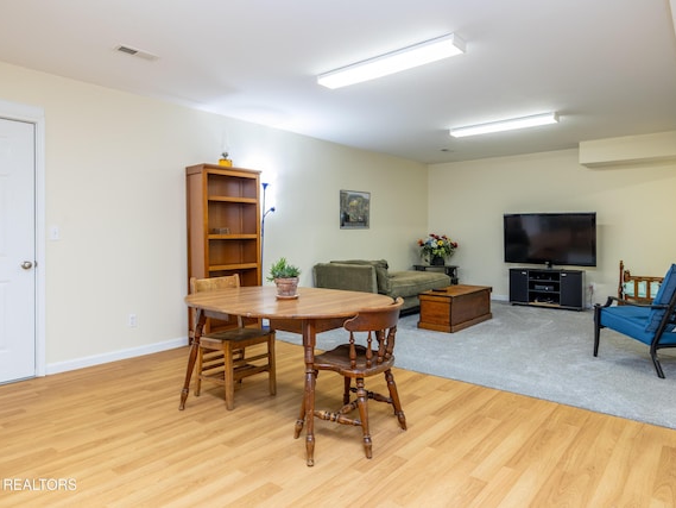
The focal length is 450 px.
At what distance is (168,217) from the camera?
178 inches

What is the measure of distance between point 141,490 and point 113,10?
2.58 metres

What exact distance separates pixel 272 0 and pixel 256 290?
74.0 inches

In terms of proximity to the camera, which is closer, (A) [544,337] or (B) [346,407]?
(B) [346,407]

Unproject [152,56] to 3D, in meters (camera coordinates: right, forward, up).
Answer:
(-1.35, 3.35, 1.44)

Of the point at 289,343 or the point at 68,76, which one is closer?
the point at 68,76

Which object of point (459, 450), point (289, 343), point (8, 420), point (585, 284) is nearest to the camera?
point (459, 450)

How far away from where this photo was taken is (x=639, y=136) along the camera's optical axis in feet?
19.4

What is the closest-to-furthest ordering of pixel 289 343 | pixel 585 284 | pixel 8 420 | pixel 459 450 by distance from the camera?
pixel 459 450 < pixel 8 420 < pixel 289 343 < pixel 585 284

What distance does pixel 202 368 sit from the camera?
3166mm

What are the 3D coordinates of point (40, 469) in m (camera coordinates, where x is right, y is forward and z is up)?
(-1.43, 2.21, -1.03)

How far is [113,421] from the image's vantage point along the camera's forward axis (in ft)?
9.09

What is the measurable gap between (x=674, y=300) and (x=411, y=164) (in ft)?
17.4

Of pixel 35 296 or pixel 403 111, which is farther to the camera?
pixel 403 111

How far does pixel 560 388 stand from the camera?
3214mm

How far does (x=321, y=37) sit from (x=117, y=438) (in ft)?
8.96

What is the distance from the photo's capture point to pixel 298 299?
290cm

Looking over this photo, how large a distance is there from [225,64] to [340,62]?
894 millimetres

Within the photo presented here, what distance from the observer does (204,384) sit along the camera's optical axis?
3447mm

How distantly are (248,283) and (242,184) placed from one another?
3.63 feet

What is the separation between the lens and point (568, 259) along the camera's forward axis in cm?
679

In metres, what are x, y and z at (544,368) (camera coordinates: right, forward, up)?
(1.71, 3.70, -0.94)

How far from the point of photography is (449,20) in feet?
9.07
